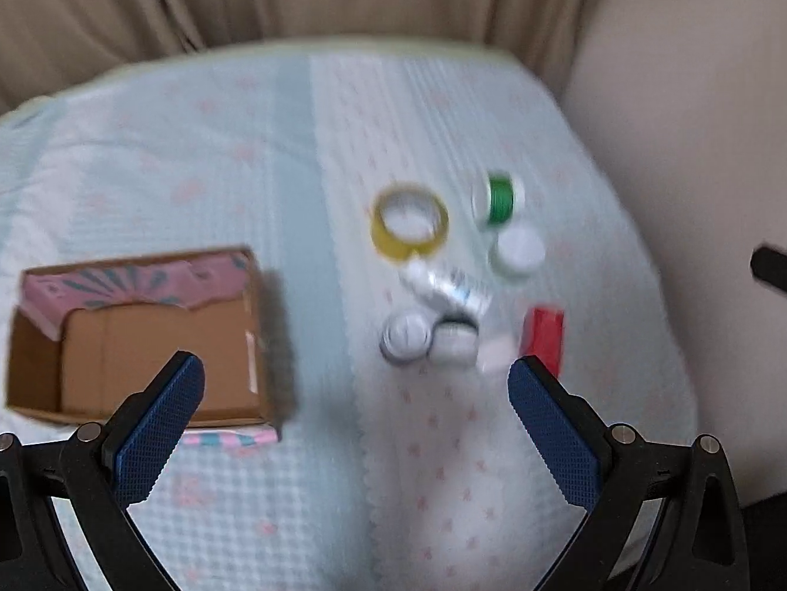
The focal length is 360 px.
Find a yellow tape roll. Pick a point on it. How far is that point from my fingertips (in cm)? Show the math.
Where the fingertips would meet: at (356, 354), depth ≈ 13.1 cm
Yellow tape roll: at (414, 202), depth ≈ 47.9 cm
Forward = object depth - fingertip depth = 47.9 - 13.1 = 34.8 cm
Right of the fingertips ≈ 7.8 cm
Down from the fingertips ≈ -11.2 cm
Total distance = √(forward² + right² + down²) = √(34.8² + 7.8² + (-11.2)²) = 37.4 cm
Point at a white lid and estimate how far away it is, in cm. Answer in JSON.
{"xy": [519, 247], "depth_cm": 43.3}
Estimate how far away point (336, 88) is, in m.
0.626
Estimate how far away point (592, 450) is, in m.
0.062
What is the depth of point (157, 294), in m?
0.378
